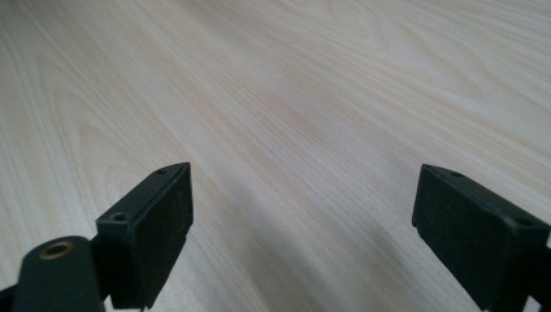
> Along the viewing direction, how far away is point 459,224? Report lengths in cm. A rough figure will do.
7
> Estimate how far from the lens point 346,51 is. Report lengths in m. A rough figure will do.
0.17
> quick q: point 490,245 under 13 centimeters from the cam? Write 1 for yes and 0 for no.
1
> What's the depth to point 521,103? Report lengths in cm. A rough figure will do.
14
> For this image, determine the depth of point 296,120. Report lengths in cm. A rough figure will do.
15
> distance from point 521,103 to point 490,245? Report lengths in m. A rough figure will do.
0.12
